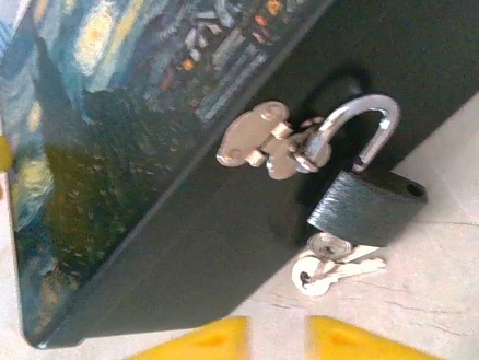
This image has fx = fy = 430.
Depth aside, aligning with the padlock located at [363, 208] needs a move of 3 cm to the right and 0 cm up.
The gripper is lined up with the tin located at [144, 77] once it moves 4 cm to the left and 4 cm up.
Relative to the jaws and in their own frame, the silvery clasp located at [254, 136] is 1 cm to the left, 3 cm up and 4 cm forward.
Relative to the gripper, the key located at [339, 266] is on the right.
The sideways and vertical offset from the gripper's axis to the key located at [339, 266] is 3 cm to the right and 4 cm down.
